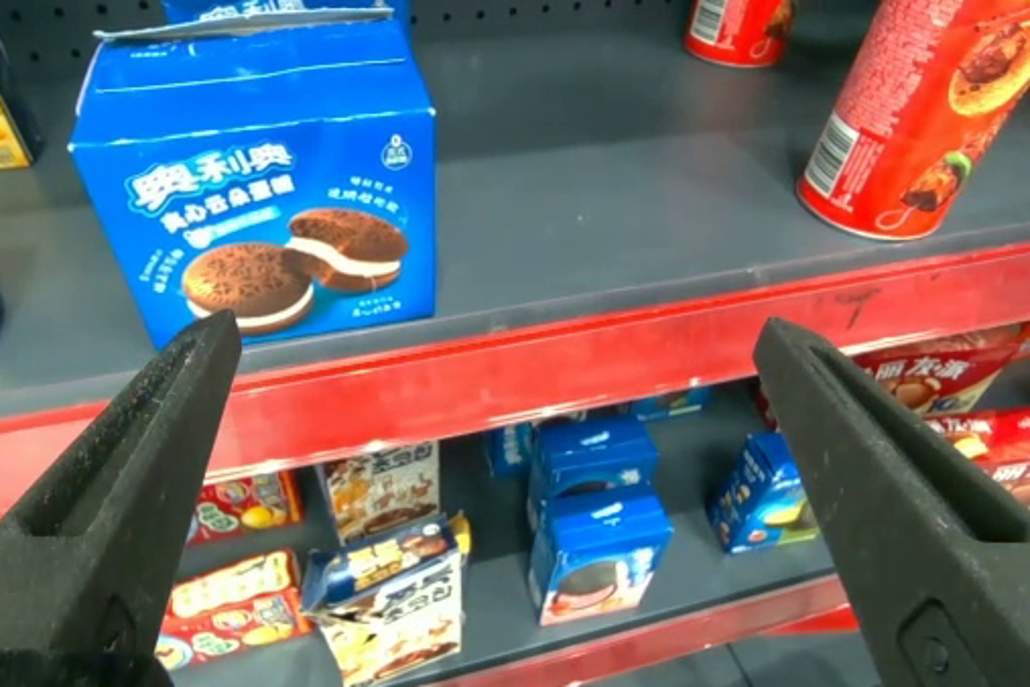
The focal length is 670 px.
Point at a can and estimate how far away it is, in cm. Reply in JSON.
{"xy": [953, 51], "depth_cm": 25.7}
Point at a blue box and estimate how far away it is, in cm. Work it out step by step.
Location: (252, 143)
Endpoints: (92, 199), (433, 156)
Size in the image = sqrt((433 - 92)^2 + (199 - 156)^2) = 344 px
Actual size ≈ 10.8 cm
Depth = focal length * actual size / size in the image = 670 * 10.8 / 344 = 21.0 cm
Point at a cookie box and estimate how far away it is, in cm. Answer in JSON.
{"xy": [234, 608], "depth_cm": 53.7}
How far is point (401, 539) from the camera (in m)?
0.489
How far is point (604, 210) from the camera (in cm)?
32.9
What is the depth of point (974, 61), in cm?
25.8
